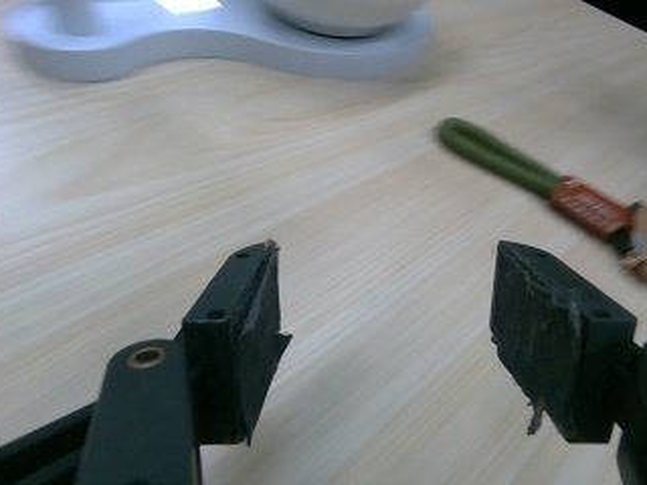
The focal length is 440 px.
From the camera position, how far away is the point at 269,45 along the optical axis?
23.8 cm

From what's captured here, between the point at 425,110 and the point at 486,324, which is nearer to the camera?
the point at 486,324

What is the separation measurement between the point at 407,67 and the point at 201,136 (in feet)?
0.473

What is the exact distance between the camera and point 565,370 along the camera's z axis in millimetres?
70

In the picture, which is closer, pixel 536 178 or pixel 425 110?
pixel 536 178

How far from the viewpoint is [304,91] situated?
0.238 m

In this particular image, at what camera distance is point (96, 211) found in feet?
0.535

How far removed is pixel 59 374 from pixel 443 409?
0.111m

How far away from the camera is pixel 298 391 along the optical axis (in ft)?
0.430

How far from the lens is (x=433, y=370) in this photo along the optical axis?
5.57 inches

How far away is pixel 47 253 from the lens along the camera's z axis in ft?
0.487

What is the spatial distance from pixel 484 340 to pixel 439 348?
18 millimetres

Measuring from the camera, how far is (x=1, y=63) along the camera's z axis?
0.210 m

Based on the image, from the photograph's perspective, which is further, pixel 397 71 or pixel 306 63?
pixel 397 71

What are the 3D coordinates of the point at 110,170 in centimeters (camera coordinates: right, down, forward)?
(-8.3, -2.8, 17.7)

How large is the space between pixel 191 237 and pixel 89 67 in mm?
110

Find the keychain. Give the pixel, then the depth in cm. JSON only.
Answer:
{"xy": [593, 209], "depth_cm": 19.5}

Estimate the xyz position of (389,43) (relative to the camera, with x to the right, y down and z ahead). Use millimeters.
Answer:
(40, -120, 263)
